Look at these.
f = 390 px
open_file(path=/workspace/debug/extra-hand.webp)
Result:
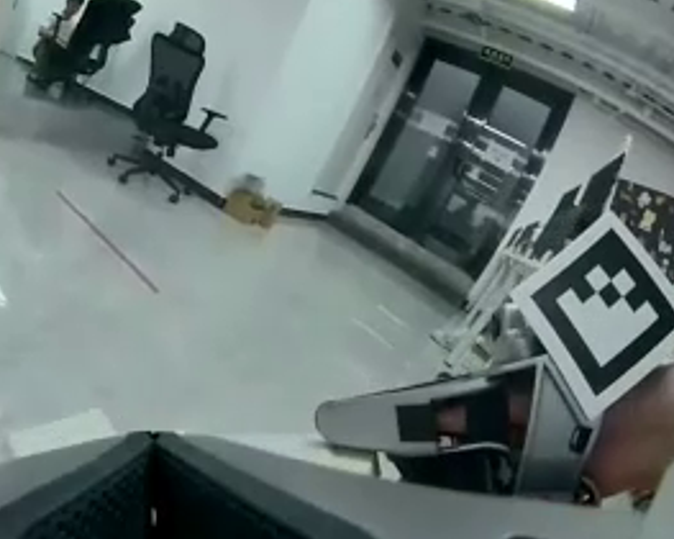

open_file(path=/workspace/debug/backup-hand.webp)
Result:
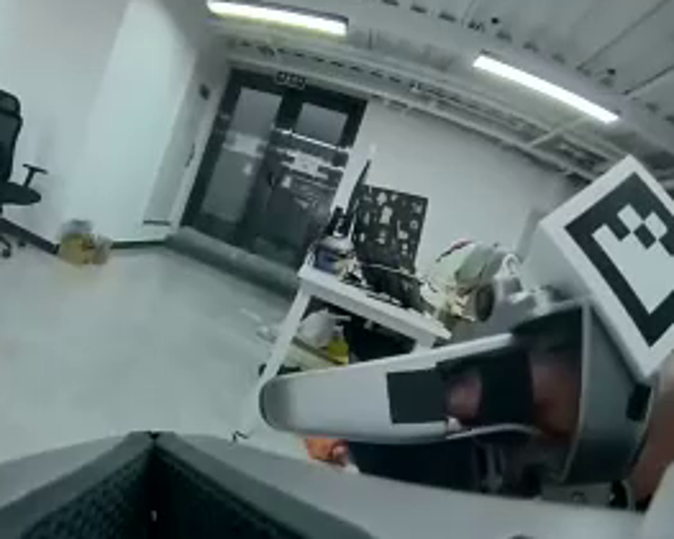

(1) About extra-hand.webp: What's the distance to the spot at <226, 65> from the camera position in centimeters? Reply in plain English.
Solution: About 276 centimetres.
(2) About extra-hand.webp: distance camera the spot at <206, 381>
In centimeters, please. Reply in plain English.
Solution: Roughly 107 centimetres from the viewpoint.
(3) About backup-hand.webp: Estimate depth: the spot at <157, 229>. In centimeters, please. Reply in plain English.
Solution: 427 centimetres or so.
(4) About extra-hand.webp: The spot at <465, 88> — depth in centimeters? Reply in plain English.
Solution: 461 centimetres from the camera.
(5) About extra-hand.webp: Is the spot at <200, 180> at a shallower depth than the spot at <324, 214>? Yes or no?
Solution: yes
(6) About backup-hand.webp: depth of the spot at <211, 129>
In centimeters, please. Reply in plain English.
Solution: About 479 centimetres from the camera.
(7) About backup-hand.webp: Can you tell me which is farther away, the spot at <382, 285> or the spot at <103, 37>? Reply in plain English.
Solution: The spot at <103, 37> is further away.
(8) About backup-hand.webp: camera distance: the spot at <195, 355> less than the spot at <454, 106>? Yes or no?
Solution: yes
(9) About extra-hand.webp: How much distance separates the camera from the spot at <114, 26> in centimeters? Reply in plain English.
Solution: About 256 centimetres.
